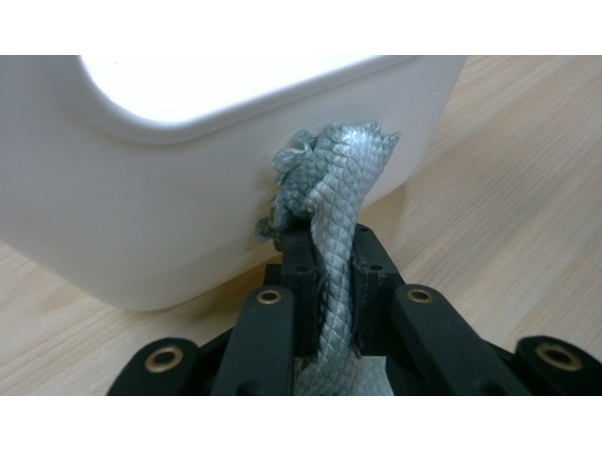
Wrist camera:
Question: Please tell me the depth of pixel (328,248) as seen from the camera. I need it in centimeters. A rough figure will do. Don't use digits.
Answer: nine centimetres

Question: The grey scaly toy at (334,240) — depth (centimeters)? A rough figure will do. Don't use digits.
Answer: nine centimetres

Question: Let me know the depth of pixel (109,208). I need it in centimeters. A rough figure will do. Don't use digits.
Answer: seven centimetres

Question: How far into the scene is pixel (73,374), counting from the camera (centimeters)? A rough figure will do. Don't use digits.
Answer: twelve centimetres

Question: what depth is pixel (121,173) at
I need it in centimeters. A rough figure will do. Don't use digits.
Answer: seven centimetres

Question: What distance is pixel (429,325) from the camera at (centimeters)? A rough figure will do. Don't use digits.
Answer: six centimetres

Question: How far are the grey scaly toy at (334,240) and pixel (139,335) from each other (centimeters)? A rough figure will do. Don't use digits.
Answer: nine centimetres

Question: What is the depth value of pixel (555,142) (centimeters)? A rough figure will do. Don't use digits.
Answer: nineteen centimetres

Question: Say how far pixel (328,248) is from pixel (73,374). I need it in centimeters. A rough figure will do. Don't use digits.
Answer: eleven centimetres

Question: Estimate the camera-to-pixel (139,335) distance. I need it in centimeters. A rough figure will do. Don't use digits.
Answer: thirteen centimetres

